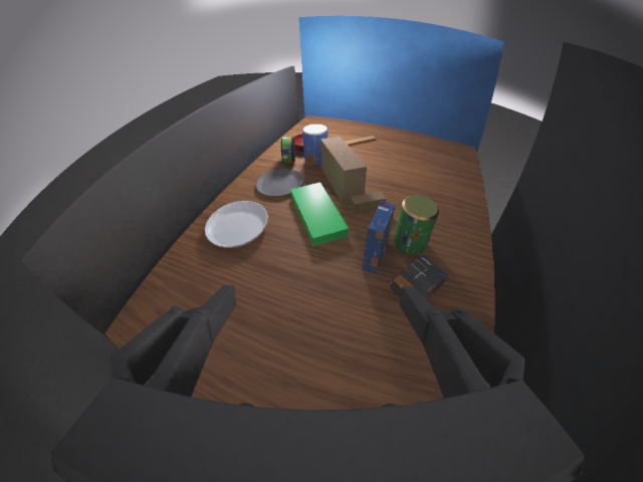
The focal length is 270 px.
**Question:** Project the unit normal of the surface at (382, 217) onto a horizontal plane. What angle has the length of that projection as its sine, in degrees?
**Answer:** ~1 degree

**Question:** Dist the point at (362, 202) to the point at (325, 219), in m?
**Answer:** ~0.098 m

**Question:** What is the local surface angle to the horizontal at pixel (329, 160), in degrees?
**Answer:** ~89 degrees

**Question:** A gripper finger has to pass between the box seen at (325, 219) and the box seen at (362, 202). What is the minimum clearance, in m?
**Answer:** ~0.041 m

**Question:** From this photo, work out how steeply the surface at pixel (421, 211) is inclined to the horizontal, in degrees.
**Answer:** ~1 degree

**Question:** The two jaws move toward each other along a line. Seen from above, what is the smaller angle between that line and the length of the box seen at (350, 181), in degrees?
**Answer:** ~73 degrees

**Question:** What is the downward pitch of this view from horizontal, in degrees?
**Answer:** ~48 degrees

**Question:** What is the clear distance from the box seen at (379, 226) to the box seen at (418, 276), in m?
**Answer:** ~0.040 m

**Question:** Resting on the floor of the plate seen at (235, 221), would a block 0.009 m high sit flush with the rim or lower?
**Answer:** Yes

